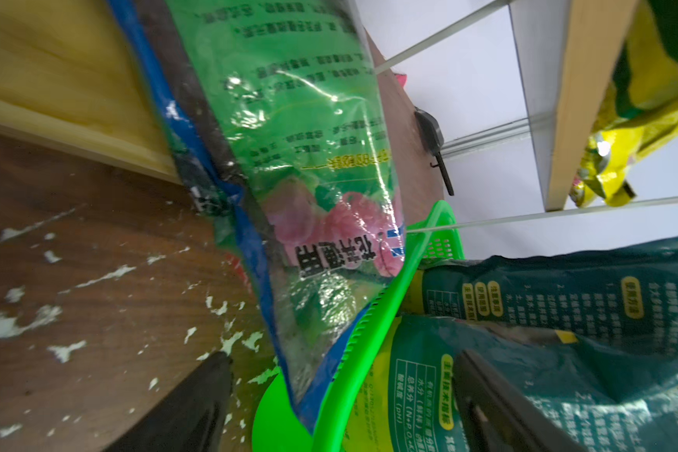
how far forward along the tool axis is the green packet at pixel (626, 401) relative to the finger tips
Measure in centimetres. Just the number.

1.7

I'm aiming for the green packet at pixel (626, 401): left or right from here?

right

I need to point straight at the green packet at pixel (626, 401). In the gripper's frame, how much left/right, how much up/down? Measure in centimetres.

right 14.9, down 5.3

